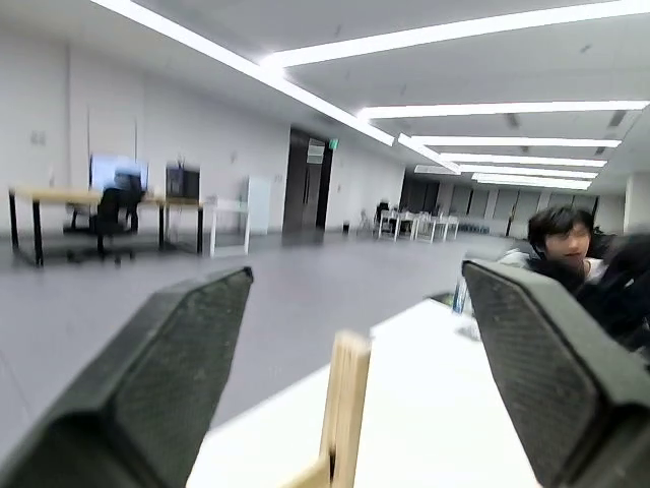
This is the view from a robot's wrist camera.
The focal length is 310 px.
Question: At what distance from the camera does the spot at pixel 206,304 appear? (Unit: centimeters)
Answer: Approximately 7.1 cm

Question: How far apart, point to point, are the spot at pixel 585,252 and the spot at pixel 243,295? (Unit: centimeters)
Answer: Approximately 117.3 cm

Question: Which is closer to the camera if you compare the spot at pixel 243,295 and the spot at pixel 585,252?
Answer: The spot at pixel 243,295

Question: What's the straight distance from the spot at pixel 206,304 over to the spot at pixel 178,362? (Unit: centimeters)
Answer: Approximately 1.5 cm

Question: What is the depth value of the spot at pixel 585,315? (Unit: centimeters)
Answer: Approximately 6.2 cm

Question: Please compute the straight-line distance between the spot at pixel 191,365 and the spot at pixel 606,436. (Unit: centimeters)
Answer: Approximately 7.5 cm

Question: Checking: how far is the spot at pixel 178,362 from my camera right now? (Unit: centimeters)
Answer: Approximately 5.9 cm

